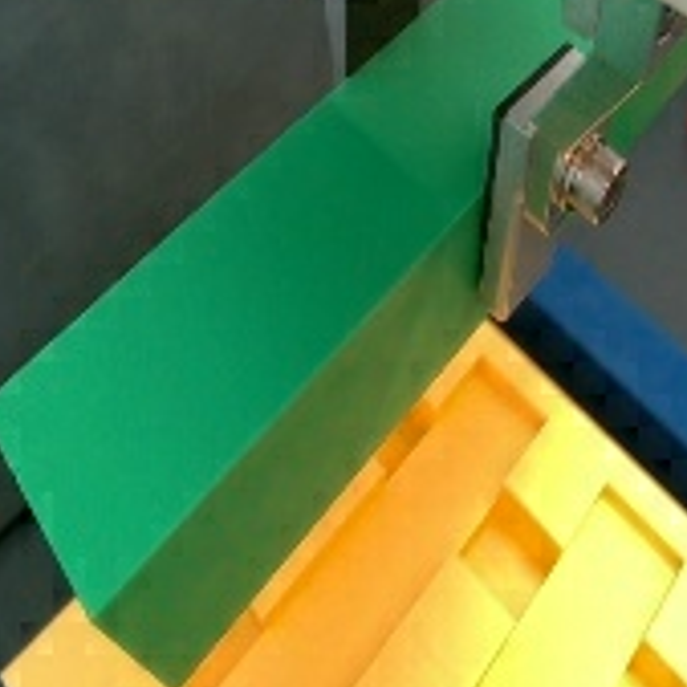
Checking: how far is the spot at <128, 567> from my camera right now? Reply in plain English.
Roughly 9 cm from the viewpoint.

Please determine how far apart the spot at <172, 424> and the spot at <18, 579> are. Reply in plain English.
I get 28 cm.

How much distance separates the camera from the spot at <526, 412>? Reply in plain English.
The depth is 30 cm.

